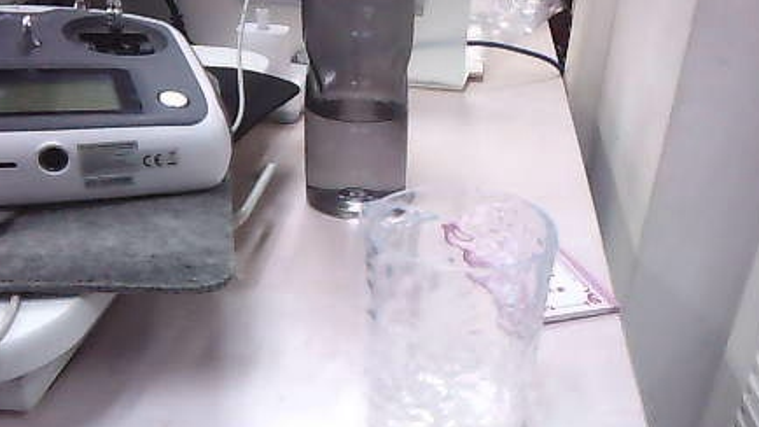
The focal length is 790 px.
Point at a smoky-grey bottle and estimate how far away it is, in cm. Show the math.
Location: (354, 69)
Edges: (306, 53), (409, 62)
Size in the image = sqrt((409 - 306)^2 + (62 - 53)^2) = 103 px
Real size ≈ 6.5 cm
Distance = focal length * real size / size in the image = 790 * 6.5 / 103 = 49.9 cm
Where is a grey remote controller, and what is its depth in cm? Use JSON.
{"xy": [27, 98], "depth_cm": 37.0}
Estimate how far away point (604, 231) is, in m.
0.696
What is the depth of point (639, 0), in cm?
65.0
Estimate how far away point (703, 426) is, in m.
0.588
